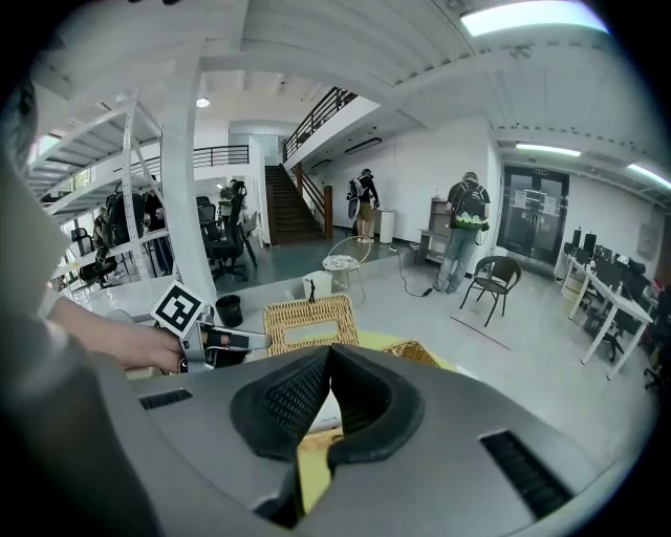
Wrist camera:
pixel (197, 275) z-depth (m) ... 1.1
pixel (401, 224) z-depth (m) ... 3.4
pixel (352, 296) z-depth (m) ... 2.0
